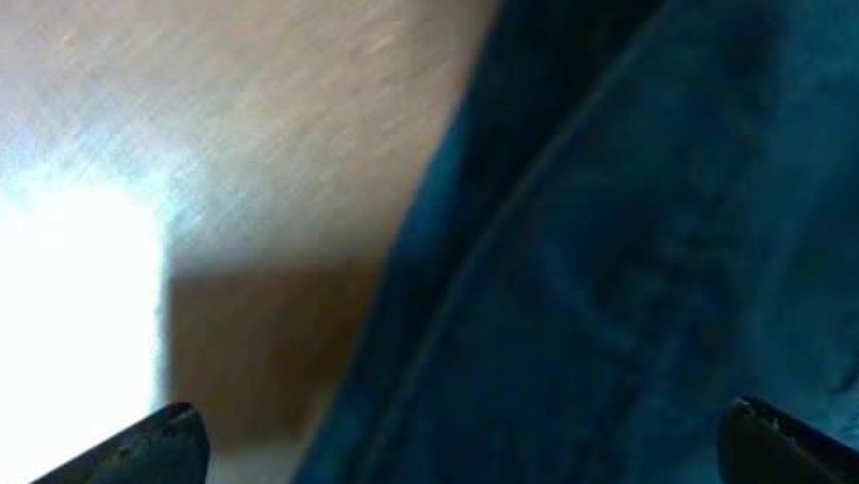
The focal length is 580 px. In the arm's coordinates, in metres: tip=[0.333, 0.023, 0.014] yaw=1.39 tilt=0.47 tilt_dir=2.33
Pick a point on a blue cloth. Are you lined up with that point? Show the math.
Blue cloth: pixel (714, 224)
Spot straight below the gripper: (422, 377)
Offset right in the picture: about 0.069 m
Offset up in the picture: about 0.032 m
Picture right, in the arm's axes = (cos(yaw), sin(yaw)) = (cos(1.39), sin(1.39)) = (0.180, 0.984)
Picture up, in the arm's axes = (-sin(yaw), cos(yaw)) = (-0.984, 0.180)
Move = offset right * picture right + offset up * picture up = 0.069 * (0.180, 0.984) + 0.032 * (-0.984, 0.180) = (-0.019, 0.074) m
Target = tip + move = (0.333, 0.023) + (-0.019, 0.074) = (0.314, 0.097) m
Distance to move = sqrt((-0.019)^2 + 0.074^2) = 0.076 m
Lined up (within 0.02 m)? 0.076 >= 0.02, so no
